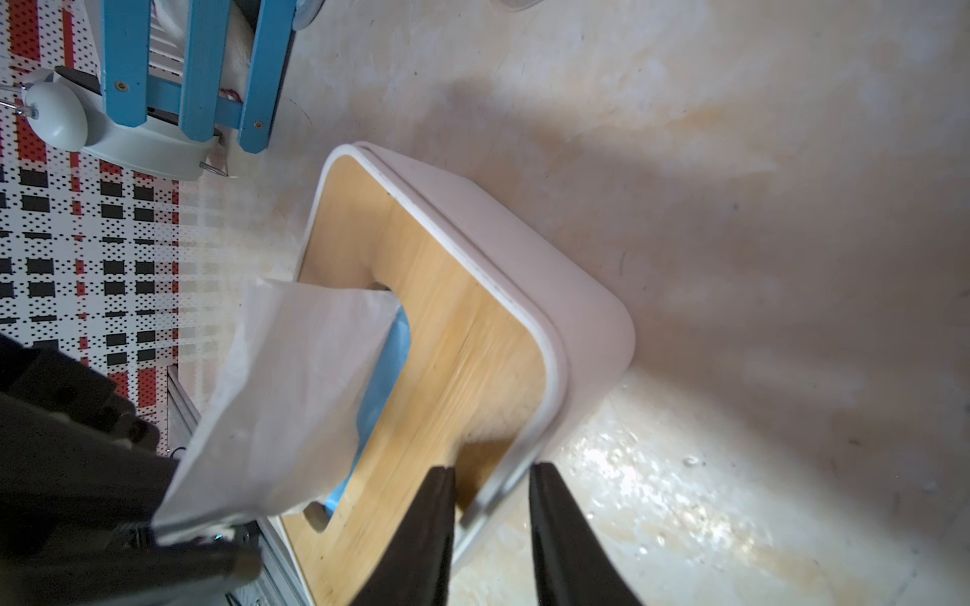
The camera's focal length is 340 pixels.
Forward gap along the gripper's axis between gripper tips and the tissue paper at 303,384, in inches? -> 0.7
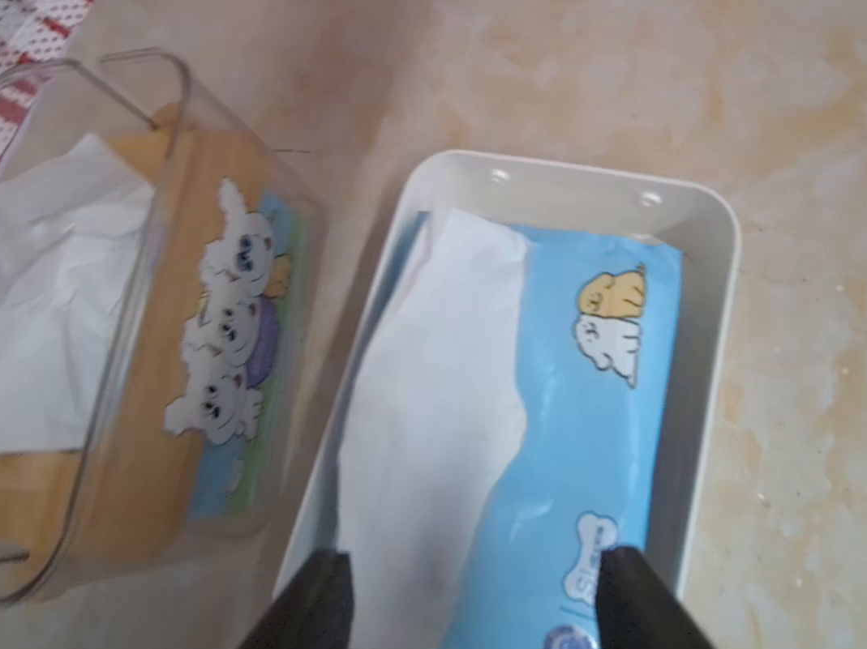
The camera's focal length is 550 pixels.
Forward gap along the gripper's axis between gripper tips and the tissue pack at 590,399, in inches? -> 3.0
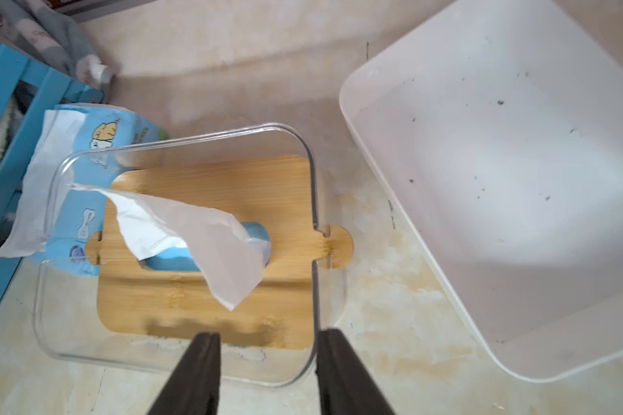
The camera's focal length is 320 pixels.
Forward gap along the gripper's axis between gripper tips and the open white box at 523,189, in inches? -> 4.9
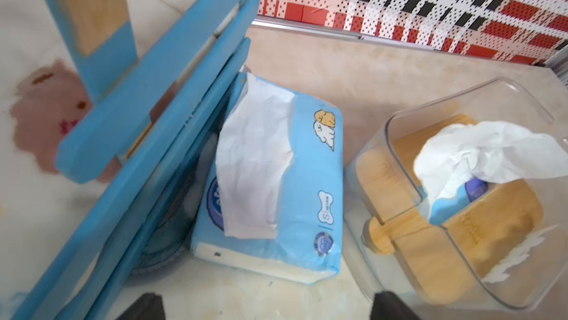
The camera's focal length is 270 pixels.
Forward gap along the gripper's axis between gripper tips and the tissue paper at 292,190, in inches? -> 3.6
